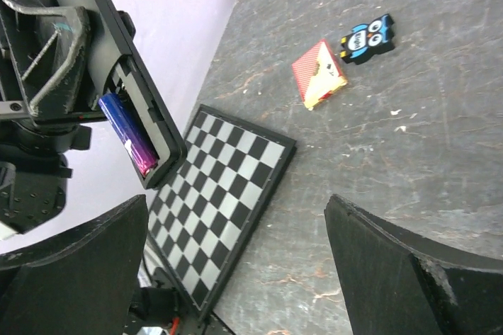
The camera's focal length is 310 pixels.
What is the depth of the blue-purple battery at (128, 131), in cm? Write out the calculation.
Real size ≈ 4.4 cm
Edge pixels: (105, 93), (151, 169)
Size in pixels = sqrt((151 - 105)^2 + (169 - 93)^2) = 89 px
Distance from the camera = focal length * real size / size in pixels = 310 * 4.4 / 89 = 15.3 cm
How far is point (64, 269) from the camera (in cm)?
7.8
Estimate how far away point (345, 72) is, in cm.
44.2
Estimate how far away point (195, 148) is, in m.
0.64
